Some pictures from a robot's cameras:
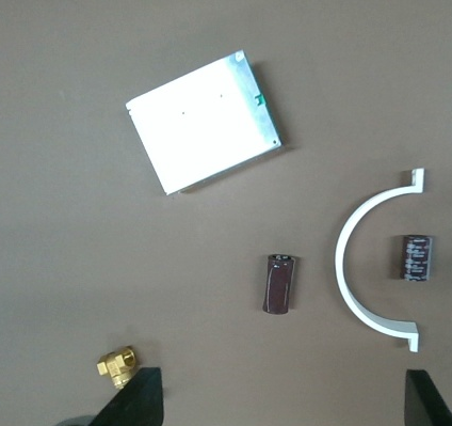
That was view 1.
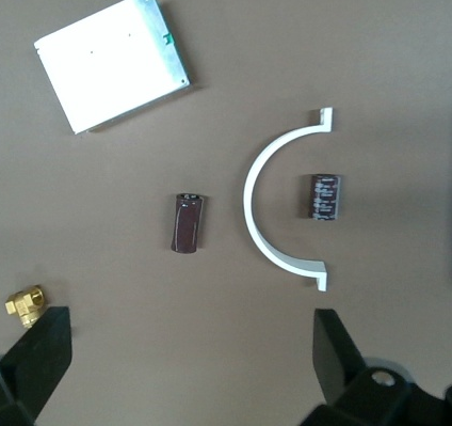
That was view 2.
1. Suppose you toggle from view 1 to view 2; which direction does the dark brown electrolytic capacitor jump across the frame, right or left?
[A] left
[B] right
[A]
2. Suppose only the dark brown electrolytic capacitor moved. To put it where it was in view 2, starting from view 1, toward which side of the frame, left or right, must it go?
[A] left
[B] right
[A]
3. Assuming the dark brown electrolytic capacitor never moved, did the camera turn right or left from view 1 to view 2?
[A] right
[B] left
[A]
